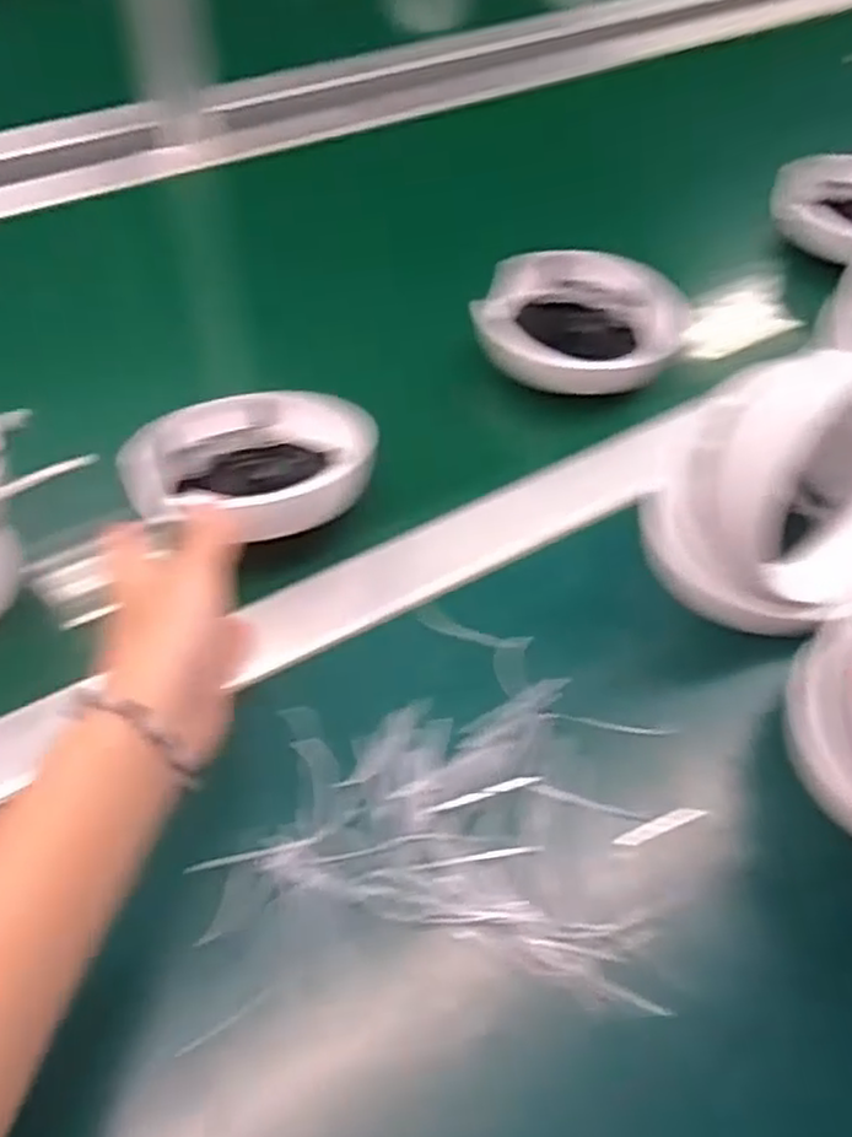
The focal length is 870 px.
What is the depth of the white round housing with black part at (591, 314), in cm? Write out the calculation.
Opposite edges: (471, 321), (689, 321)
Real span ~ 13.9 cm
Apparent span = 689 - 471 = 218 px
Distance from the camera = focal length * real span / apparent span = 870 * 13.9 / 218 = 55.5 cm
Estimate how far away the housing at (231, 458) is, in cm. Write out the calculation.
Opposite edges: (120, 481), (378, 445)
Real span ~ 14.0 cm
Apparent span = sqrt((378 - 120)**2 + (481 - 445)**2) = 260 px
Distance from the camera = focal length * real span / apparent span = 870 * 14.0 / 260 = 46.8 cm
